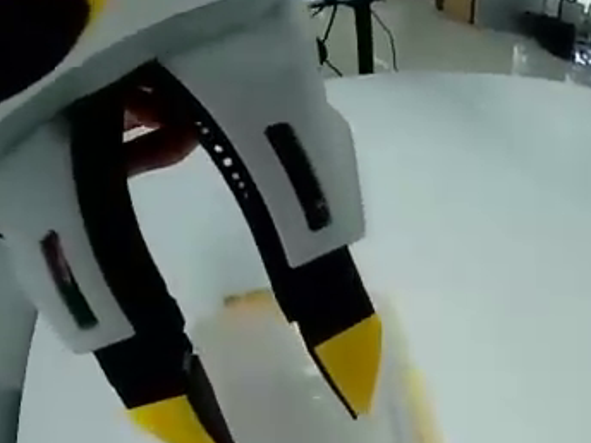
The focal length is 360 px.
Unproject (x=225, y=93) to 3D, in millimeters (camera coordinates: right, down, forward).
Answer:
(-15, -29, 77)

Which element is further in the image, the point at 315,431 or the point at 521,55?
the point at 521,55

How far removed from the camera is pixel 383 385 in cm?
21.3

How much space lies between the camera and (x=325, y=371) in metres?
0.10

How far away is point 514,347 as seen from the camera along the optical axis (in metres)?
0.22

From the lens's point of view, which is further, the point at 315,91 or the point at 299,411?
the point at 299,411

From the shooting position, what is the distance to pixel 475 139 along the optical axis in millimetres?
417

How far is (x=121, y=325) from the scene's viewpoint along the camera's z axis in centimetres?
8.7

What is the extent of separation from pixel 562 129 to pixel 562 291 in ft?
1.14

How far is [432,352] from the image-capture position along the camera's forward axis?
0.23m

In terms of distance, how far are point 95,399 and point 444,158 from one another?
41.9 centimetres

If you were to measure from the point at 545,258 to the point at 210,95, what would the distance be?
317 millimetres

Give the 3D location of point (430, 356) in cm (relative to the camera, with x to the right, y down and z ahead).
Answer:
(9.3, 8.9, 22.3)

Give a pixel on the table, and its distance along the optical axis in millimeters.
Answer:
[576,270], 259 millimeters

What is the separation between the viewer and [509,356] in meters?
0.21

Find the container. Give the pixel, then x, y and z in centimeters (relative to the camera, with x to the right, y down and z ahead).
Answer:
[310,440], at (0.9, 13.3, 19.3)

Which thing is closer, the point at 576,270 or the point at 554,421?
the point at 554,421

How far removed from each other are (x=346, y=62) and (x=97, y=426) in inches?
97.85

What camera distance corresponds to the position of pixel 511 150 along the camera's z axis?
0.40 m
